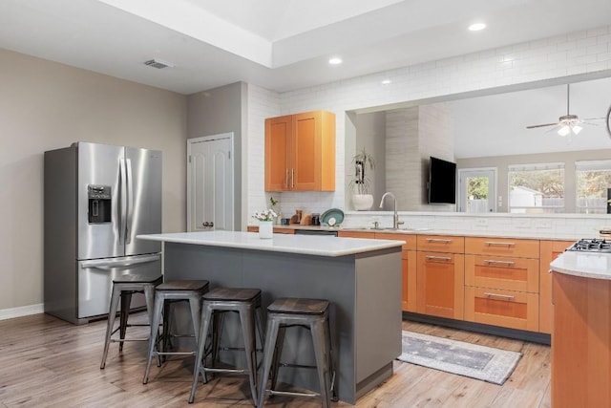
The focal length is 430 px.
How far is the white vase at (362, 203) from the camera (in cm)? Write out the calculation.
Edge pixels: (352, 202), (373, 202)
Physical size ≈ 25.9 cm
Size in pixels = 373 - 352 = 21 px
Distance from the camera = focal length * physical size / size in pixels = 430 * 25.9 / 21 = 530.3 cm
